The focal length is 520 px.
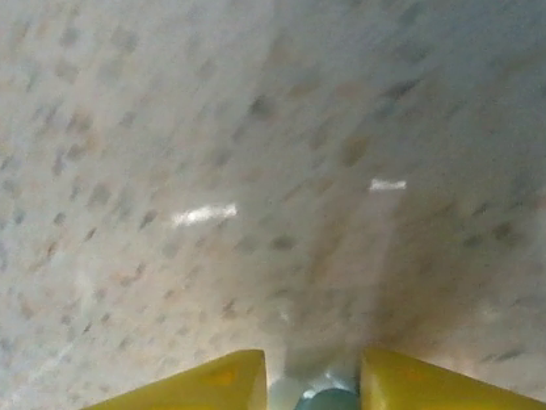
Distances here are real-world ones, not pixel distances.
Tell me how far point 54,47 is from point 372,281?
6.1 cm

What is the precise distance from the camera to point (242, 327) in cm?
10.2

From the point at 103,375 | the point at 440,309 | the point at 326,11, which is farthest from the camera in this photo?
the point at 103,375

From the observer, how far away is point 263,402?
9.0 cm

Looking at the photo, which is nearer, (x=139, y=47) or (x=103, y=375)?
(x=139, y=47)

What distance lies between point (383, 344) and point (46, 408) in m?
0.098

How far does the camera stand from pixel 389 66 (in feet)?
0.209

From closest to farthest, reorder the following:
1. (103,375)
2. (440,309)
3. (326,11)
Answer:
(326,11), (440,309), (103,375)

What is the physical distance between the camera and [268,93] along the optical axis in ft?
0.231

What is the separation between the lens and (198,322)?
0.104 meters

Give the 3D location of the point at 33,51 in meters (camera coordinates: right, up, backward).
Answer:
(-0.035, 0.023, -0.077)

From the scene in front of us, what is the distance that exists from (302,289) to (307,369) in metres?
0.023

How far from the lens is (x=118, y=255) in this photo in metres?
0.099

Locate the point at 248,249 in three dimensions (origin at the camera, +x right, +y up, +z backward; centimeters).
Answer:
(-0.4, -0.7, -8.9)

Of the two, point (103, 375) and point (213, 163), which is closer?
point (213, 163)

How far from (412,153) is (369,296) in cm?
2.9

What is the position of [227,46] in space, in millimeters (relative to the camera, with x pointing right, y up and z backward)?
(-6, 21, -68)

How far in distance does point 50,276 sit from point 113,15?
0.198 feet

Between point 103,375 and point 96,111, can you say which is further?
point 103,375

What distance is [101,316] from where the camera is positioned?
11.1cm

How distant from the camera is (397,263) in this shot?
0.271 feet

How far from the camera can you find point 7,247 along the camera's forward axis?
106mm

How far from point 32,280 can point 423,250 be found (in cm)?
8.0
